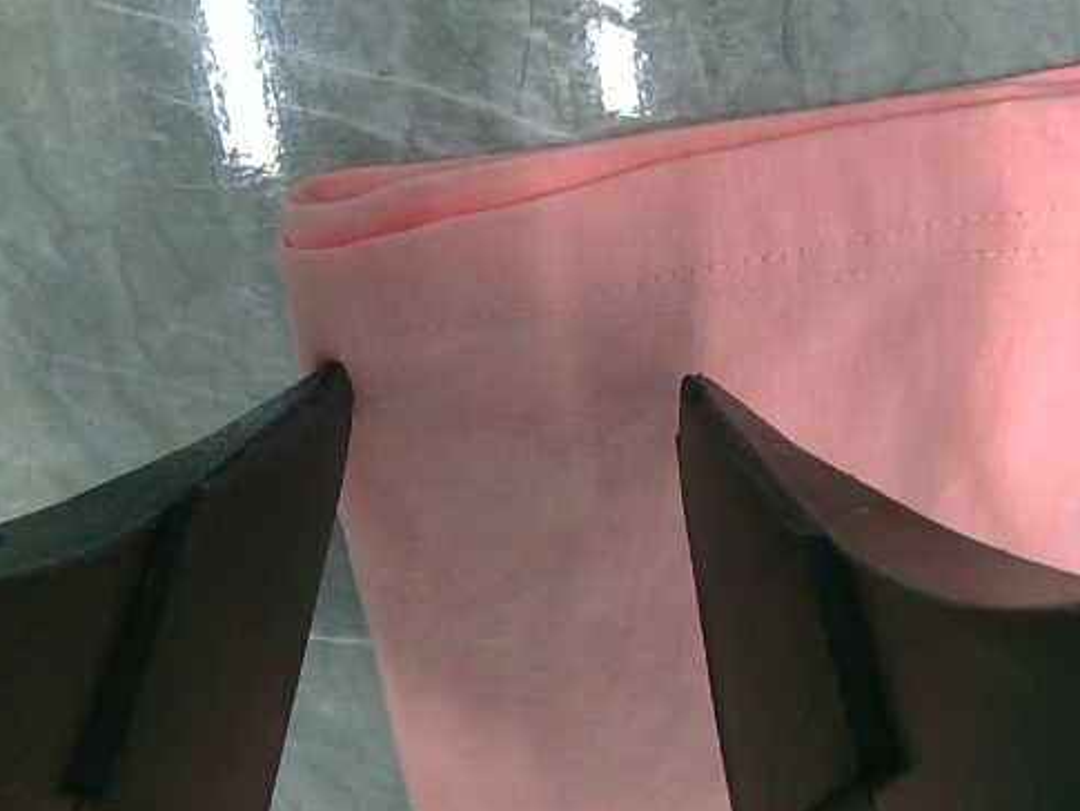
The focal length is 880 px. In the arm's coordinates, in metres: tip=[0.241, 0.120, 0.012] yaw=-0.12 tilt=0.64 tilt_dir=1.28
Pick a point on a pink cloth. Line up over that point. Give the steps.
Pink cloth: pixel (980, 292)
Spot straight below the gripper: (507, 382)
Error right in the picture ≈ 0.084 m
Error up in the picture ≈ 0.016 m
Picture right, in the arm's axes = (cos(yaw), sin(yaw)) = (cos(-0.12), sin(-0.12)) = (0.993, -0.120)
Picture up, in the arm's axes = (-sin(yaw), cos(yaw)) = (0.120, 0.993)
Move = error right * picture right + error up * picture up = 0.084 * (0.993, -0.120) + 0.016 * (0.120, 0.993) = (0.085, 0.006) m
New position = tip + move = (0.241, 0.120) + (0.085, 0.006) = (0.326, 0.126) m
Distance to move = sqrt(0.085^2 + 0.006^2) = 0.085 m
Lined up already (within 0.02 m)? 0.085 >= 0.02, so no
